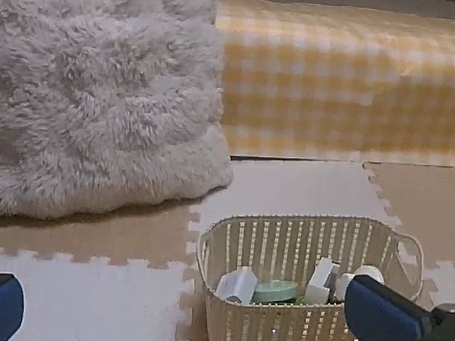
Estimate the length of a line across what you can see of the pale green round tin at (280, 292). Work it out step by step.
True size ≈ 4.5 cm
Edges: (254, 292), (299, 292)
Apparent size = 299 - 254 = 45 px
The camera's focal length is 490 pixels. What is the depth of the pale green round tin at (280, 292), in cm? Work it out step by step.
Depth = focal length · true size / apparent size = 490 · 4.5 / 45 = 49.0 cm
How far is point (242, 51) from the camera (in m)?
0.730
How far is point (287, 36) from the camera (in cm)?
72.2
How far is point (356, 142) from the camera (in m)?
0.798
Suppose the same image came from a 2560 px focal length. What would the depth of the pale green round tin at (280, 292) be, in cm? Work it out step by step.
Depth = focal length · true size / apparent size = 2560 · 4.5 / 45 = 256.0 cm
